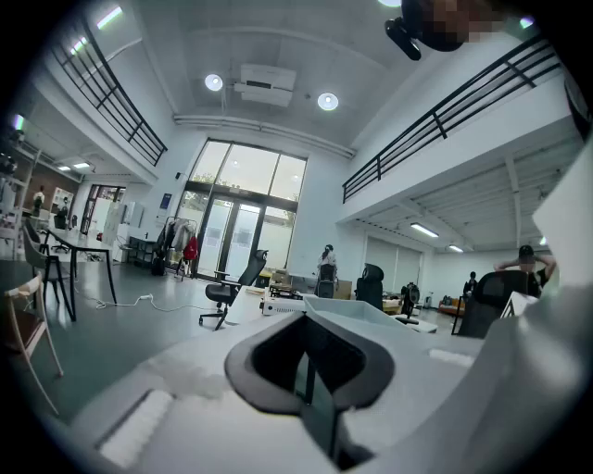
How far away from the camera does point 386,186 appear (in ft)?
7.10

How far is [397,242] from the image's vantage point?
4282mm

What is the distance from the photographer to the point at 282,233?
3.81m

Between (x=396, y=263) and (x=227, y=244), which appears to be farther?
(x=396, y=263)

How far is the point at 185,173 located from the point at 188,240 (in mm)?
1990

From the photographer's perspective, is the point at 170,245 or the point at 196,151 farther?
the point at 196,151

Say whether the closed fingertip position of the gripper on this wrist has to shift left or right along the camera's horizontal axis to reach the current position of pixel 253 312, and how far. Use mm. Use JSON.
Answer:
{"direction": "left", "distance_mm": 234}

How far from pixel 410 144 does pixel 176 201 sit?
553.6 centimetres

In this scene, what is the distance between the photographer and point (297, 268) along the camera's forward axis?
3.50 meters

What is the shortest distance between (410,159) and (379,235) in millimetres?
2803

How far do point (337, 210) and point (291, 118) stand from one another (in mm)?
3209

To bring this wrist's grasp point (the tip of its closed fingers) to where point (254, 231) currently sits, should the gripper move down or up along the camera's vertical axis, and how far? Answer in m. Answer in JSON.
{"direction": "up", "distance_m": 0.266}

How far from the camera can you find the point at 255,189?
374.3 centimetres

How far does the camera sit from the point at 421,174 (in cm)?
149.3

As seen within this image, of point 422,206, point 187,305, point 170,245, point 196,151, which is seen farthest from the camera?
point 196,151

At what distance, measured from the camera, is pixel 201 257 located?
3.25 m

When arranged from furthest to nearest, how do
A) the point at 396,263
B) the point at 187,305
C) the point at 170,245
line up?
the point at 396,263 > the point at 170,245 > the point at 187,305

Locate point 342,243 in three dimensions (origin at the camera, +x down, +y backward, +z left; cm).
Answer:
(8.9, -381.9, -118.9)

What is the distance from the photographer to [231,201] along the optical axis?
3567 mm

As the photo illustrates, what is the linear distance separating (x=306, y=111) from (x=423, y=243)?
20.680 ft

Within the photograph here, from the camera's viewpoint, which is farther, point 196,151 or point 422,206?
point 196,151

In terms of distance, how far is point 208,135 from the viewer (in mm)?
3463

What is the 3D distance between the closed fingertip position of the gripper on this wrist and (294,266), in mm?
3434

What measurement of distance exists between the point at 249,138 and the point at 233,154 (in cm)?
69.5

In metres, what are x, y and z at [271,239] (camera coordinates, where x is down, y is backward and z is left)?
(-0.014, -3.728, 0.781)

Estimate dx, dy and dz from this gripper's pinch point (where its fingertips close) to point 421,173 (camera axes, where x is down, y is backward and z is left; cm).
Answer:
(-99.3, -138.5, -170.2)

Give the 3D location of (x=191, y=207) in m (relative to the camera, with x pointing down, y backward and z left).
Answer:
(-0.903, -3.301, 3.049)
